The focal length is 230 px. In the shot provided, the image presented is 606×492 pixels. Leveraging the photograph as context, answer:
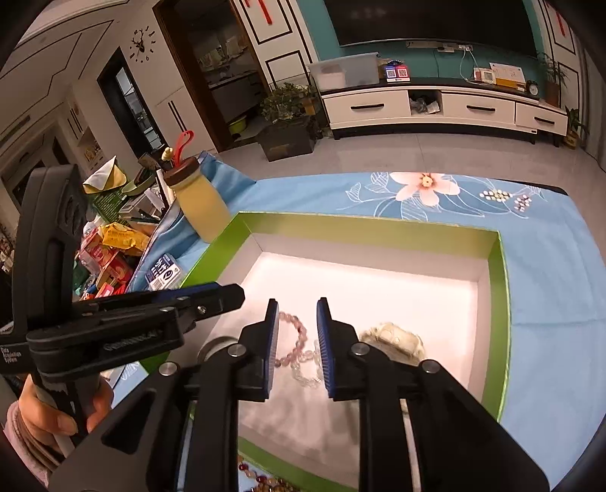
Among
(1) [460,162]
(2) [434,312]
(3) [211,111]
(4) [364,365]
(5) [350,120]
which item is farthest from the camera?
(3) [211,111]

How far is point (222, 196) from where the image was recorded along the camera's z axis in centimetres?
41.7

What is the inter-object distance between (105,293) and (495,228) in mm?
570

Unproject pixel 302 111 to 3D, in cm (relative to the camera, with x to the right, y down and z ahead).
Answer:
(2.1, -107.6, 163.5)

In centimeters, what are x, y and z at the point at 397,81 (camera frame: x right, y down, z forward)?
(65.5, -110.3, 116.7)

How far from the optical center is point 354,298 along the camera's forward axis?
0.736 feet

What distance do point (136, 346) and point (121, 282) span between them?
0.44 meters

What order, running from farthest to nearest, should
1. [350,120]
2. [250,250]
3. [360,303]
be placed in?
[350,120] → [250,250] → [360,303]

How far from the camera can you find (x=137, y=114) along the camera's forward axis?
2662 millimetres

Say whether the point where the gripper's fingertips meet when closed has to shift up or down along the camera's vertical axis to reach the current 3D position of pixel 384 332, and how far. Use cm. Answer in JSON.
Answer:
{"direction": "down", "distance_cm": 2.6}

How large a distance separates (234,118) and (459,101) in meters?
2.70

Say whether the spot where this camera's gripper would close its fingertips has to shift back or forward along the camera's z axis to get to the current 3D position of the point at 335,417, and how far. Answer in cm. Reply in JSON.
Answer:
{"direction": "forward", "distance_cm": 2.1}

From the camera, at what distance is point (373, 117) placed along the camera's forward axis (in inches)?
54.57

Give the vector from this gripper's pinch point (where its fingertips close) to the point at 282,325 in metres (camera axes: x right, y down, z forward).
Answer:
(-0.018, 0.044, 0.098)

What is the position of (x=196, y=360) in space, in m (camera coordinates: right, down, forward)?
(-0.118, 0.129, 0.223)

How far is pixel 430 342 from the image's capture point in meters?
0.17

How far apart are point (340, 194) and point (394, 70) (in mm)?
1457

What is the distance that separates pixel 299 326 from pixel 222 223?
228 millimetres

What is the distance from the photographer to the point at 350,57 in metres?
1.12

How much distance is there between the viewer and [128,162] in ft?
9.11

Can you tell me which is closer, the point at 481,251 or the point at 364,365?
the point at 364,365

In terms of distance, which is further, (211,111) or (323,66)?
(211,111)

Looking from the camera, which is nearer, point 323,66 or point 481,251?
point 481,251

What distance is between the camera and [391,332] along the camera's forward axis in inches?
5.99

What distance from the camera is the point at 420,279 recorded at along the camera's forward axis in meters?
0.21

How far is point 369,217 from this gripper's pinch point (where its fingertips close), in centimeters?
10.6

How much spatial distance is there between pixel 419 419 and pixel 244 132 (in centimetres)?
323.7
